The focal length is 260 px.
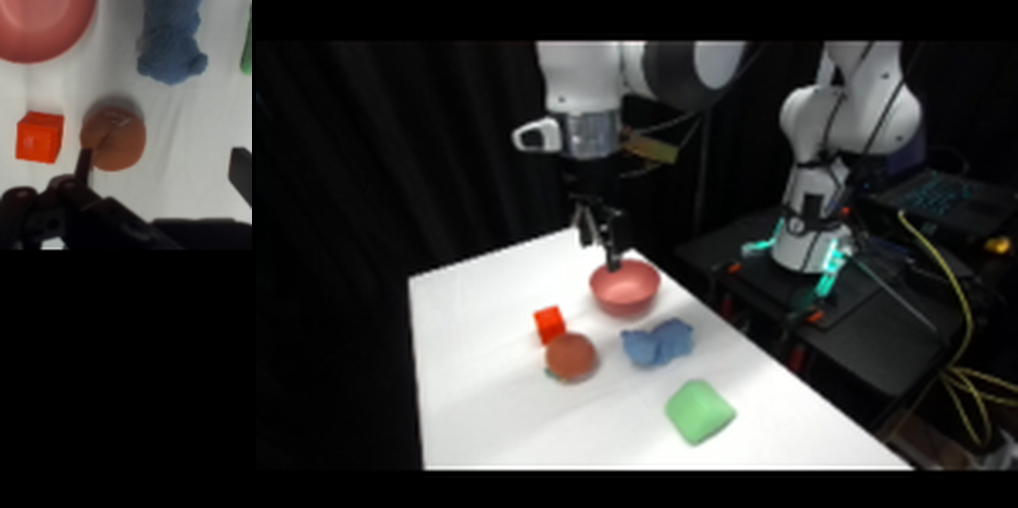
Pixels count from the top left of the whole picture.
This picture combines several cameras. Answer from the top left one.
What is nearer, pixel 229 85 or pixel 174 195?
pixel 229 85

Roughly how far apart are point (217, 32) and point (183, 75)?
102mm

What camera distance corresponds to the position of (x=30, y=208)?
98 mm

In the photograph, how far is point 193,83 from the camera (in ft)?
1.22

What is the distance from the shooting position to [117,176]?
422mm

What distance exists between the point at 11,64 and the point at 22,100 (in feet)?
0.18

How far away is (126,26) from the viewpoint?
1.133 feet

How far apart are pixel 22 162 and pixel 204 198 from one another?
1.003 feet

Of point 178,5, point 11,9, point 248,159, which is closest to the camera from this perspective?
point 248,159

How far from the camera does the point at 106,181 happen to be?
0.42 m

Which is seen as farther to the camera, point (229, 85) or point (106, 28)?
point (229, 85)

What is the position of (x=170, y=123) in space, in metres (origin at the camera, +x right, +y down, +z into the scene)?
(0.067, -0.003, 0.393)

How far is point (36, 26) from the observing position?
1.118 feet

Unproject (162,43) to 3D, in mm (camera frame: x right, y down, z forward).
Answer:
(42, -97, 298)

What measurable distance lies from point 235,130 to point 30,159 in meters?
0.31

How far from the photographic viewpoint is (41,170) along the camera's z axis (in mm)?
416

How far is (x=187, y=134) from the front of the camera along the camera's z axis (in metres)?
0.40

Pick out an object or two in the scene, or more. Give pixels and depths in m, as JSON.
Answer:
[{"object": "pink bowl", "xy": [22, 17], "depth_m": 0.337}, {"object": "round block", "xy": [115, 134], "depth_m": 0.334}]
